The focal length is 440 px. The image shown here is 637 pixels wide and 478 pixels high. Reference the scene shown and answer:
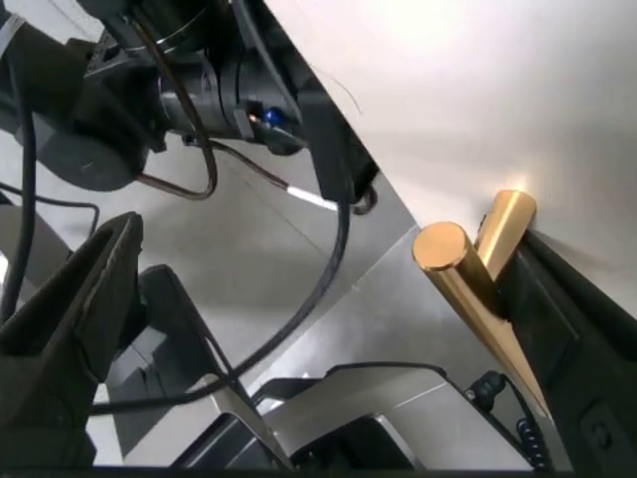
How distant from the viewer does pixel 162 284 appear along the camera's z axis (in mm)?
625

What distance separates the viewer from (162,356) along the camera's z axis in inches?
22.13

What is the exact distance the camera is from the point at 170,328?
584 mm

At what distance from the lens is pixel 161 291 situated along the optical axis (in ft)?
2.025

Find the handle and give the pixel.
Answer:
[481, 278]
